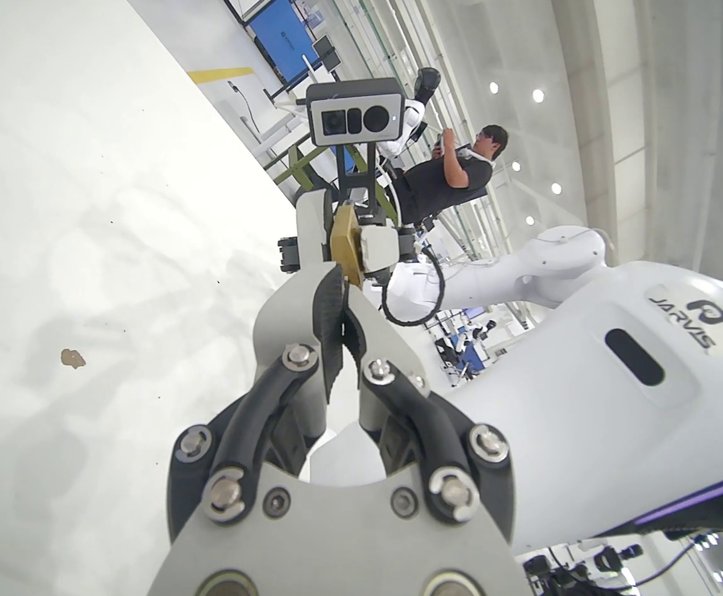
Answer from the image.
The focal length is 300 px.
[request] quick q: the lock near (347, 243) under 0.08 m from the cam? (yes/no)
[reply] no
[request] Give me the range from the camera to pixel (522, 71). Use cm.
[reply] about 405 cm
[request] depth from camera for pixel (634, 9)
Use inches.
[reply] about 103 in
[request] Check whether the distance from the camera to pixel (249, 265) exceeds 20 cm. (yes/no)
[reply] yes
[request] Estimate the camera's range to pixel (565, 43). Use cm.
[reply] about 332 cm
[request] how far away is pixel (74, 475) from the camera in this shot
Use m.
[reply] about 0.14 m
